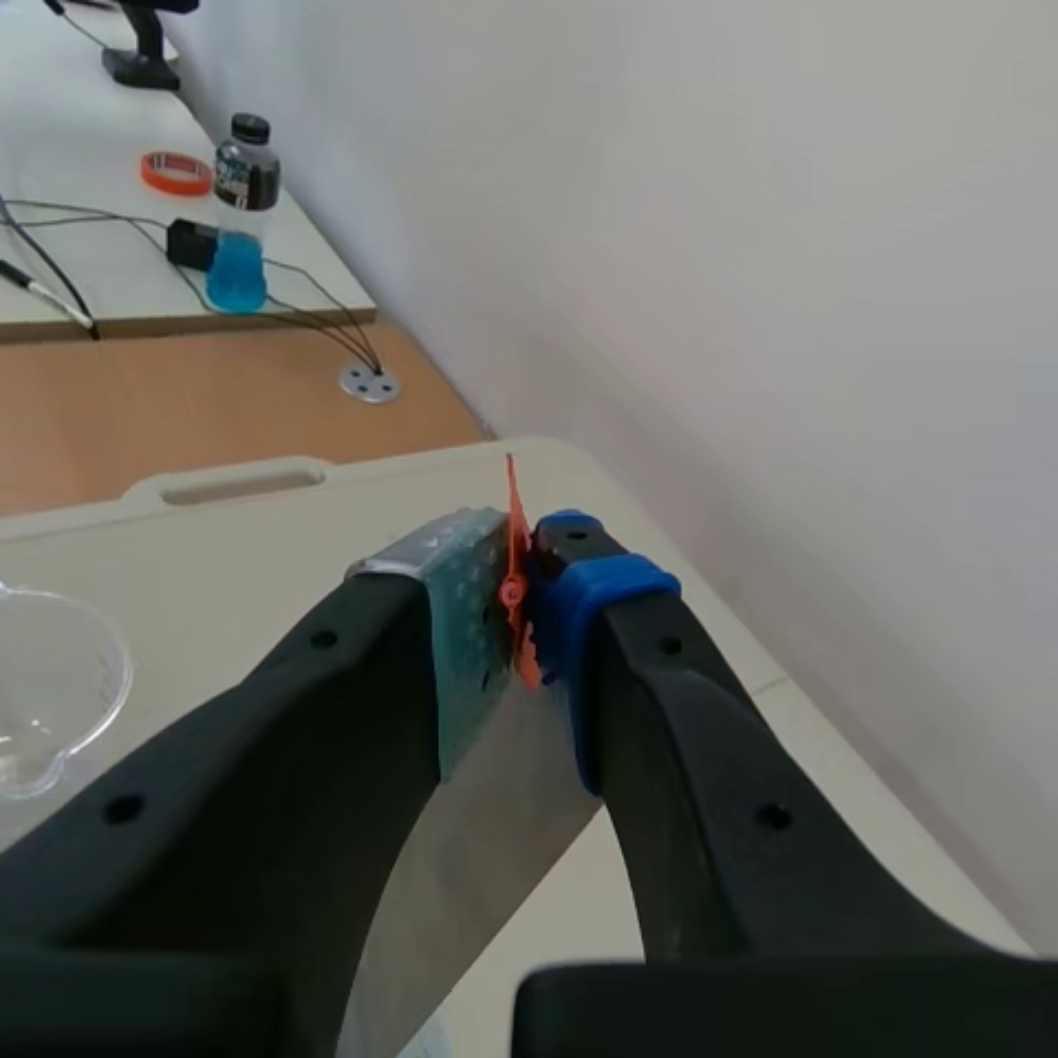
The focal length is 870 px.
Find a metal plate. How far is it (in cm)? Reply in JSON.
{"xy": [360, 384], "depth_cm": 102.2}
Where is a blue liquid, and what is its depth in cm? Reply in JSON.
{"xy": [236, 287], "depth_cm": 102.1}
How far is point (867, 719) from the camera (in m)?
0.729
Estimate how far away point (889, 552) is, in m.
0.679
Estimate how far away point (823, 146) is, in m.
0.646
